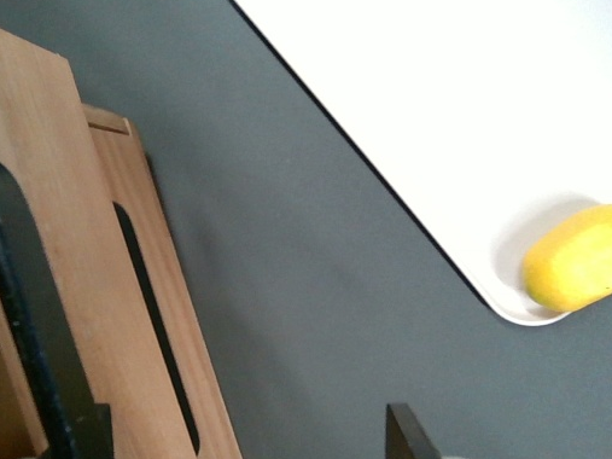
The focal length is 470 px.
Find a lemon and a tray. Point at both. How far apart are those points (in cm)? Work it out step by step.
Lemon: at (596, 251), depth ≈ 28.5 cm
Tray: at (491, 86), depth ≈ 32.5 cm
Gap across the image ≈ 12.5 cm
Depth gap = 32.5 - 28.5 = 4.0 cm
Total distance = √(gap across the image² + depth gap²) = √(12.5² + 4.0²) = 13.1 cm
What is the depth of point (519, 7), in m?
0.315
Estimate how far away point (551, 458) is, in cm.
35.2
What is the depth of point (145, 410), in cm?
20.1
